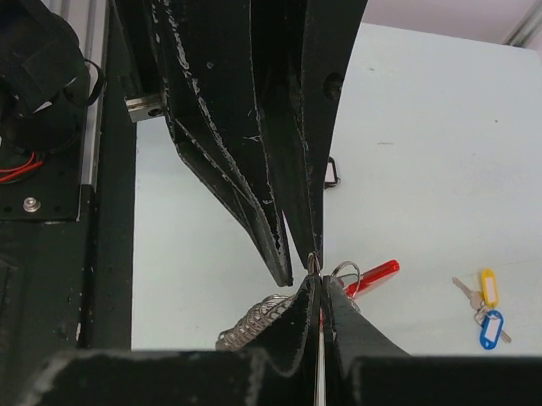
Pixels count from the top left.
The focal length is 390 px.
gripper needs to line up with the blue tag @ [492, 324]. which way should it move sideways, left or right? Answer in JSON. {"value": "right"}
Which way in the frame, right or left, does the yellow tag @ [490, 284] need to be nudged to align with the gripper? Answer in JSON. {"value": "left"}
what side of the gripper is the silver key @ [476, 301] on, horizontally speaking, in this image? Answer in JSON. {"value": "right"}
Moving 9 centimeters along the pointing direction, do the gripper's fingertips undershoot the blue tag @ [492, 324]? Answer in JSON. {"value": true}
